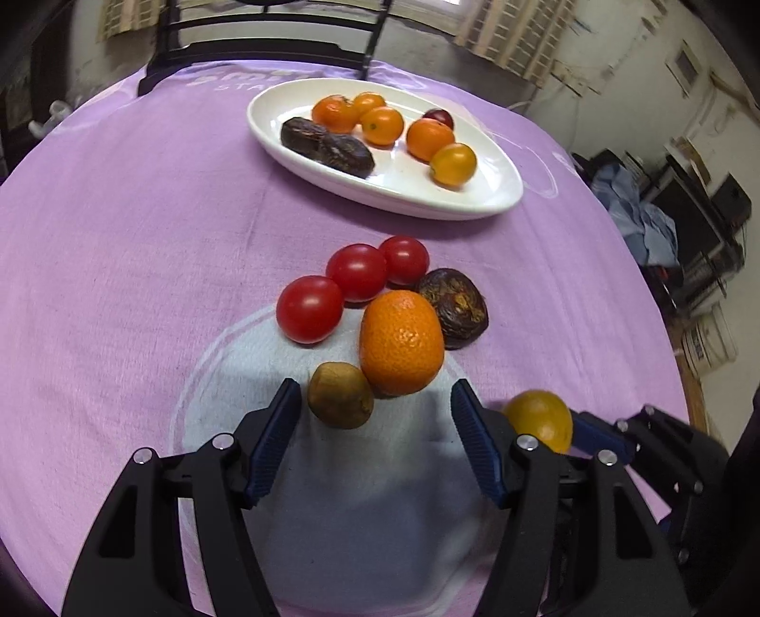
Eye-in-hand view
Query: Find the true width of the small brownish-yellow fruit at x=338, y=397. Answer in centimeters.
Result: 2.6 centimeters or so.
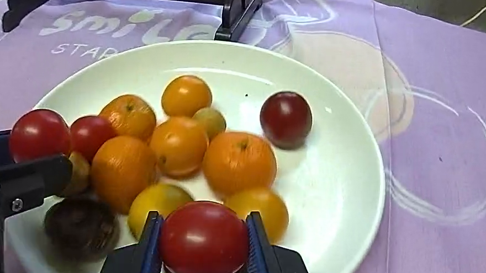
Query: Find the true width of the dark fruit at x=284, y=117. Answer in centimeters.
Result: 3.7 centimeters or so.
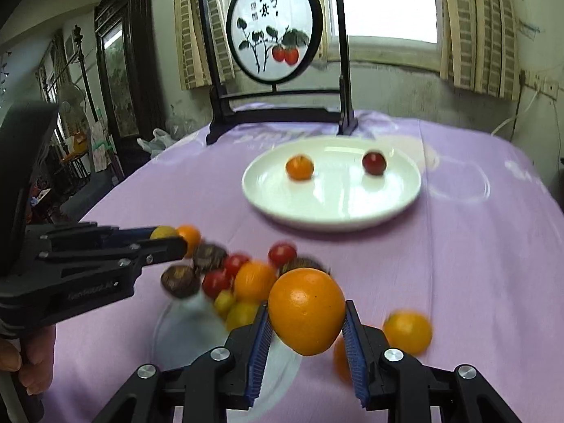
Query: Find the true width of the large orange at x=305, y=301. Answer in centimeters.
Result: 3.5 centimeters or so.
